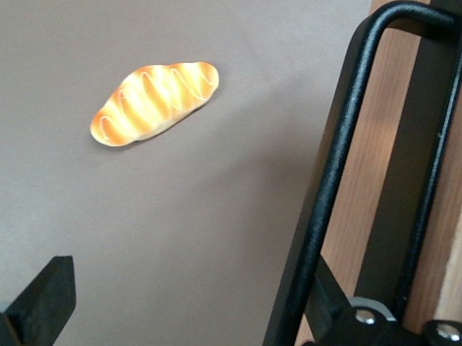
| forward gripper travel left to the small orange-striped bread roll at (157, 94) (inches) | 8 |
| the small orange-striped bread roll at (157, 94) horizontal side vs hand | left |
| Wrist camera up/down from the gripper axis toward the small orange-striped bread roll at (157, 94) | up |
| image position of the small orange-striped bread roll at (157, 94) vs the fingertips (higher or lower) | higher |
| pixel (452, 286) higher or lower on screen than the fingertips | lower |
